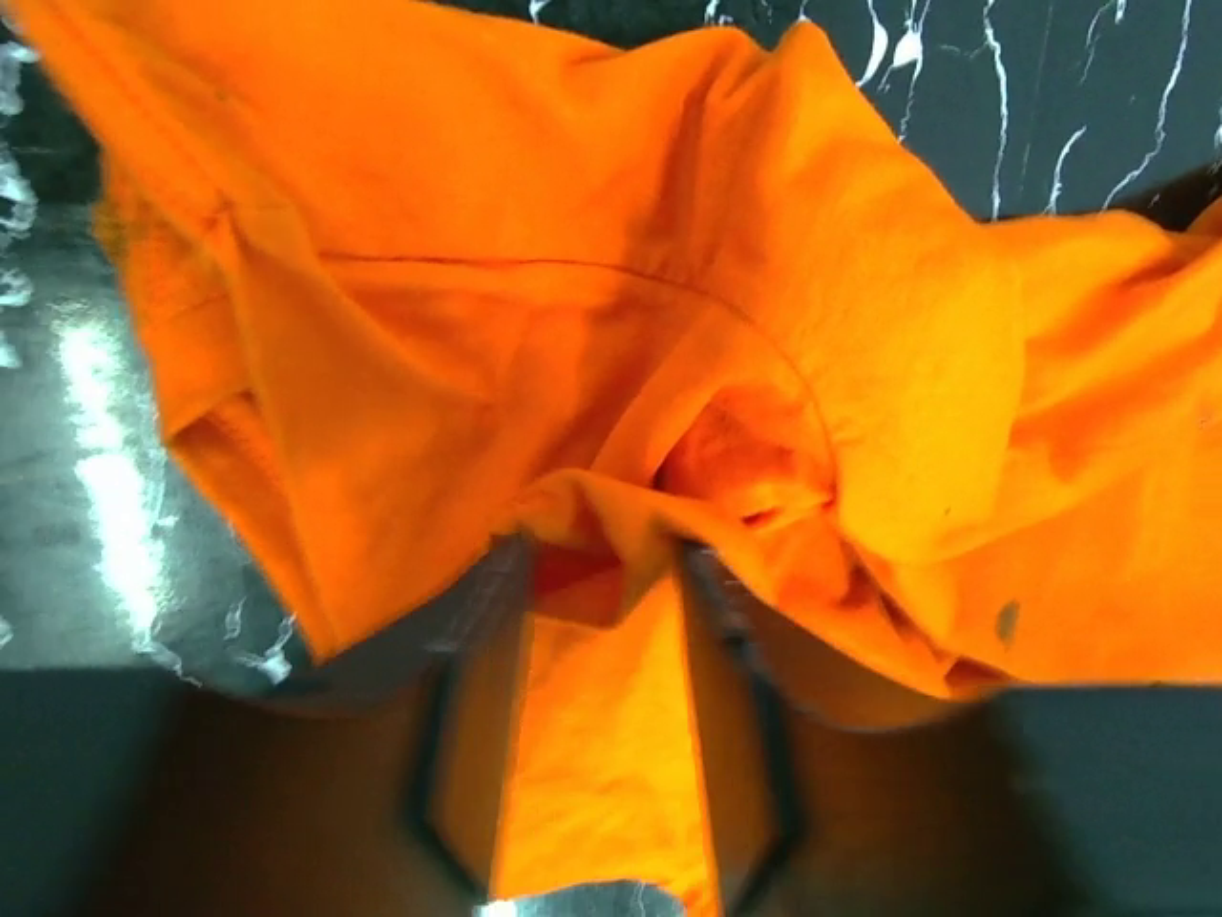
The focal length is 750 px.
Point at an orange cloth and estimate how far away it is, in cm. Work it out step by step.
Position in the image: (472, 277)
Opposite edges: (618, 52), (618, 874)
Size in pixels = 874 − 52 = 822 px
True size ≈ 18.1 cm
Distance from the camera = focal length × true size ÷ size in pixels = 750 × 18.1 ÷ 822 = 16.5 cm
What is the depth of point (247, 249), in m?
0.133
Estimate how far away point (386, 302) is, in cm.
15.0
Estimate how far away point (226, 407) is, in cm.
14.0
